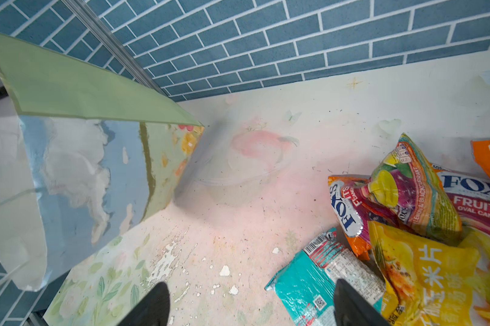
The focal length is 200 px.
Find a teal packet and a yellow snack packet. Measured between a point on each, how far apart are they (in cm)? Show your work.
Teal packet: pixel (304, 283), depth ≈ 26.6 cm
Yellow snack packet: pixel (455, 307), depth ≈ 18.0 cm
Gap in the image plane ≈ 11.3 cm
Depth gap = 26.6 − 18.0 = 8.6 cm
Total distance = √(gap in the image plane² + depth gap²) = √(11.3² + 8.6²) = 14.2 cm
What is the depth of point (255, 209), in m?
0.41
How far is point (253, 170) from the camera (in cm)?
45.3
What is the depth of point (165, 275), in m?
0.42
